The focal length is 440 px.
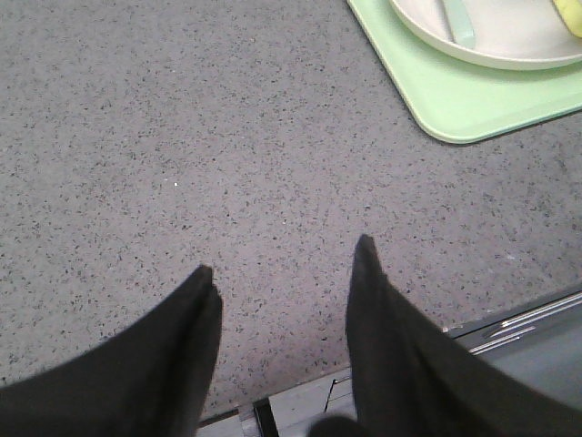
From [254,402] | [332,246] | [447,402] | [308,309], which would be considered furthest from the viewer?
[332,246]

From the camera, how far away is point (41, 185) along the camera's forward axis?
0.354 metres

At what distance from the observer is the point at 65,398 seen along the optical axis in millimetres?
63

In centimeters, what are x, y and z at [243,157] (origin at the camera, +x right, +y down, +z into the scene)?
(-3.9, -3.3, 35.6)

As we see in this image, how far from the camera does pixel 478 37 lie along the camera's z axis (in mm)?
402

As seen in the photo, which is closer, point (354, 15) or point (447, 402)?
point (447, 402)

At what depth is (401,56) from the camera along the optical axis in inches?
15.64

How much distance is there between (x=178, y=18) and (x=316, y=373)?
0.351 meters

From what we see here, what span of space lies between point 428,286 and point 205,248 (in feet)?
0.511

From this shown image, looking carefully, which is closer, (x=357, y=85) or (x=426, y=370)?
(x=426, y=370)

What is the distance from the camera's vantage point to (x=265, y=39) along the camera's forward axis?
42.0cm

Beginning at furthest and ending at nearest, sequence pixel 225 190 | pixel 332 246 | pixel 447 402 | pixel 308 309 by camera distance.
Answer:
1. pixel 225 190
2. pixel 332 246
3. pixel 308 309
4. pixel 447 402

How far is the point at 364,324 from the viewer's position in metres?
0.111

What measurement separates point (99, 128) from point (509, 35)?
36.7cm

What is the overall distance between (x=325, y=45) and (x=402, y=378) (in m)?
0.370

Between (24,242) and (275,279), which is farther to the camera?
(24,242)

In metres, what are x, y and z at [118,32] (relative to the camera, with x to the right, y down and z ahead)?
(-0.168, -0.161, 0.436)

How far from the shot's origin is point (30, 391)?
6.5 centimetres

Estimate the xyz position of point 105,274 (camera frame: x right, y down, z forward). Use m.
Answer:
(-0.131, 0.053, 0.314)

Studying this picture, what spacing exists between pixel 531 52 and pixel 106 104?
0.372 m

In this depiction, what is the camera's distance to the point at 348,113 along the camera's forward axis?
14.67 inches

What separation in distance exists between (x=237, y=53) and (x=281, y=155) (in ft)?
0.400

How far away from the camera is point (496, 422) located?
6.1 cm
